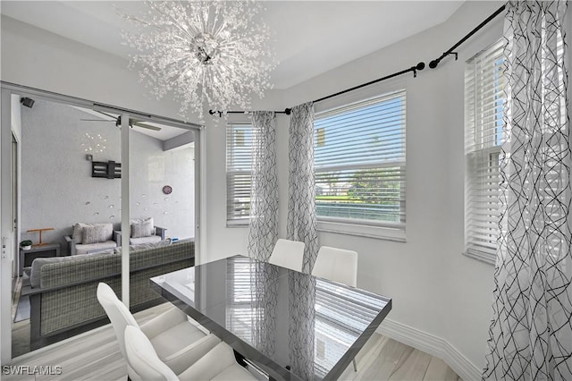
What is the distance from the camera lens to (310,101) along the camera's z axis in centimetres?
293

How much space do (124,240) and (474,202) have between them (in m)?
3.33

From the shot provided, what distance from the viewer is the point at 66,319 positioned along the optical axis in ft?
7.16

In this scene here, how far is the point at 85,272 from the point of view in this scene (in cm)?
229

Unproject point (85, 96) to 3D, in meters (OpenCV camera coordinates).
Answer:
(-2.00, -0.94, 2.29)

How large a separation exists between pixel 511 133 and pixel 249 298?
5.80 ft

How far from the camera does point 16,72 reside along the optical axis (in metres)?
1.92

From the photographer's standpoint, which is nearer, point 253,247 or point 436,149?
point 436,149

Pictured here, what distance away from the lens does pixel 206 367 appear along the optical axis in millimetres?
1082

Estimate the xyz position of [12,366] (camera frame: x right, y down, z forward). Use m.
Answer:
(-2.19, 1.41, 1.84)

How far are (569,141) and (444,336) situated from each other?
5.49ft

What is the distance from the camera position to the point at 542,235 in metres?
1.08

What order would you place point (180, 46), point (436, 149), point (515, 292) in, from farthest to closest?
point (436, 149) → point (180, 46) → point (515, 292)

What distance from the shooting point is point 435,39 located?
1998mm

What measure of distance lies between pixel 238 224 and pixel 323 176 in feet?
4.59

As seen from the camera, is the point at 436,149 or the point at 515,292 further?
the point at 436,149

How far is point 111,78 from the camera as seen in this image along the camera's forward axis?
8.05ft

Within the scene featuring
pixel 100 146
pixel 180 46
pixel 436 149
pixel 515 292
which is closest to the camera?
pixel 515 292

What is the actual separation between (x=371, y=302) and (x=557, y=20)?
167cm

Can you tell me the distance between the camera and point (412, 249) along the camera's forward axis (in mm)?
2115

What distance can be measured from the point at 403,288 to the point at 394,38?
2368 millimetres

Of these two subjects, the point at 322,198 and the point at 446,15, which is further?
the point at 322,198

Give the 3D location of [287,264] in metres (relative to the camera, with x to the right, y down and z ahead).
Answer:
(0.01, 0.74, 2.32)
